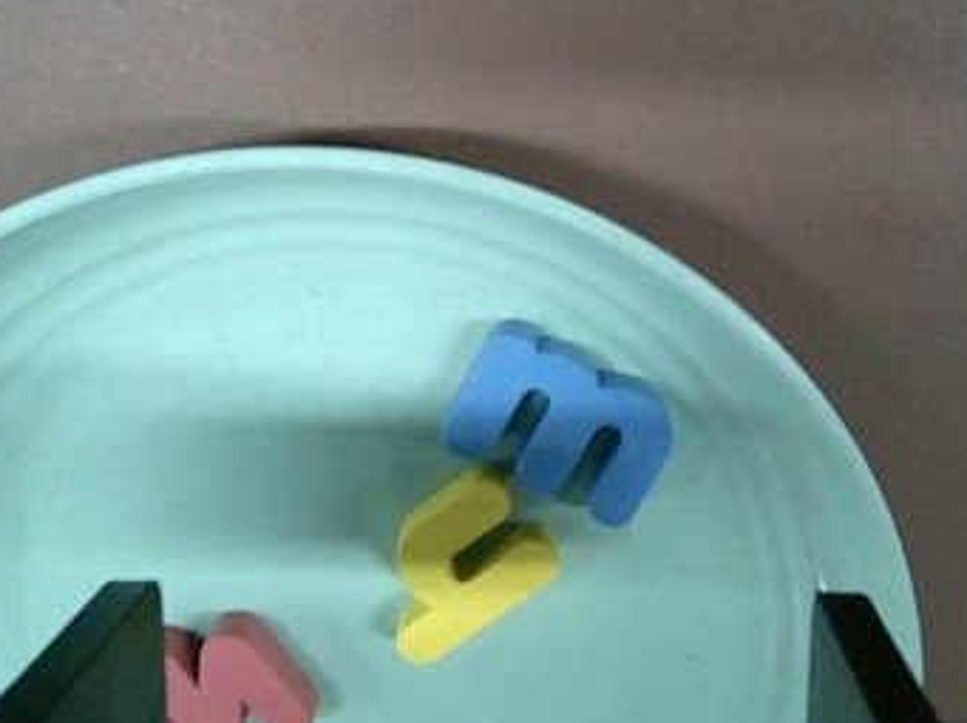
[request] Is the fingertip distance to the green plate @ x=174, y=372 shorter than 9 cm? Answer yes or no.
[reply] yes
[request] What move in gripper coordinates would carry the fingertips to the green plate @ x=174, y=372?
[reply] 5.6 cm to the left; 3.5 cm up; 2.9 cm forward
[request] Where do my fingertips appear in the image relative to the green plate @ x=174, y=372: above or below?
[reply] below
